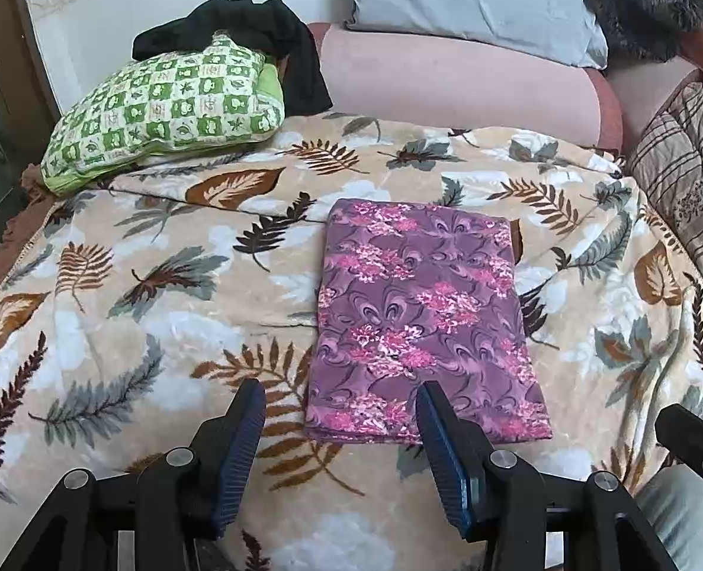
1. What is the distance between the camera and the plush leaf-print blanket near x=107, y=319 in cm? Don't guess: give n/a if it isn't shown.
38.2
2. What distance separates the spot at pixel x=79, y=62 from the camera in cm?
77.7
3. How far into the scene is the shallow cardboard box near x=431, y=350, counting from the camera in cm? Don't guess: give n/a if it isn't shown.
n/a
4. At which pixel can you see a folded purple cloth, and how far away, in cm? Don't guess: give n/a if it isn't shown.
x=424, y=325, 34.5 centimeters
